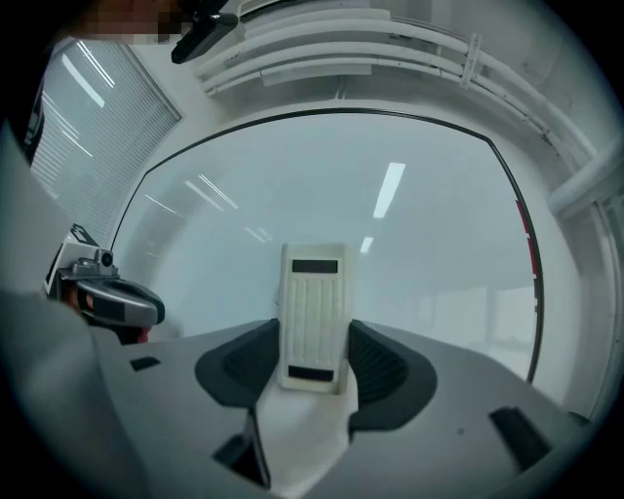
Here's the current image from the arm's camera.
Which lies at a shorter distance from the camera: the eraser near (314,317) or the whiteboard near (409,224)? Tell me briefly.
Going with the eraser.
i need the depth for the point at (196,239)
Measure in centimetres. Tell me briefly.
The point at (196,239) sits about 19.5cm away.
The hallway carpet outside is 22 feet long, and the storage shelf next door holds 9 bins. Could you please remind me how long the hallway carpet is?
The hallway carpet is 22 feet long.
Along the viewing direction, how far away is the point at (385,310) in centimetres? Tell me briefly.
That's 12.2cm.
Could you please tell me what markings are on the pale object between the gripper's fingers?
Lengthwise ridges and two dark strips
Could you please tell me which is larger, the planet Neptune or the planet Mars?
Neptune is larger than Mars.
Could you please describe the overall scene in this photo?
A gripper with dark pads is holding a pale, roughly rectangular object in front of a large whiteboard. Ceiling lights are reflected in the board's glossy surface, and white pipes run along the wall. Part of another device with a camera can be seen on the left.
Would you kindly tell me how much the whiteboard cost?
Sorry, the photo can't tell me that.
